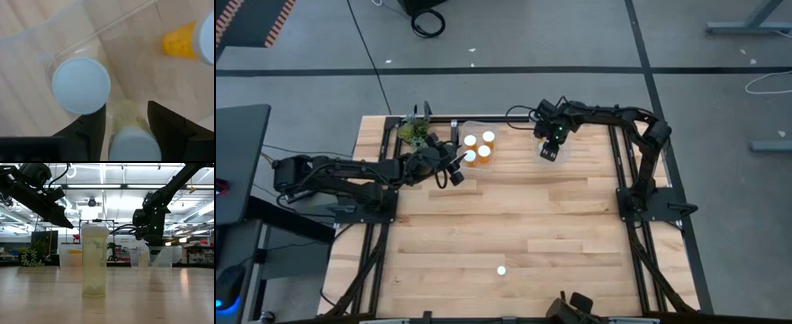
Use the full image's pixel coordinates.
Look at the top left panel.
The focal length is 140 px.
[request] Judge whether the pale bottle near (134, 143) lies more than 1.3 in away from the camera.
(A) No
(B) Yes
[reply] B
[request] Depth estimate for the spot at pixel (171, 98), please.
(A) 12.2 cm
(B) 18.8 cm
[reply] A
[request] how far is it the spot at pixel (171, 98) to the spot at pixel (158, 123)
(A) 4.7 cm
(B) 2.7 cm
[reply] A
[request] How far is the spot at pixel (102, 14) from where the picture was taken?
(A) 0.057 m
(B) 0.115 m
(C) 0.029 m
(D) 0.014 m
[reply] B
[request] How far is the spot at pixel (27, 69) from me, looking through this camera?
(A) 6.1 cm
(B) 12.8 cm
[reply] B
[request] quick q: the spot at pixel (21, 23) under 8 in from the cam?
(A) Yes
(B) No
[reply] A
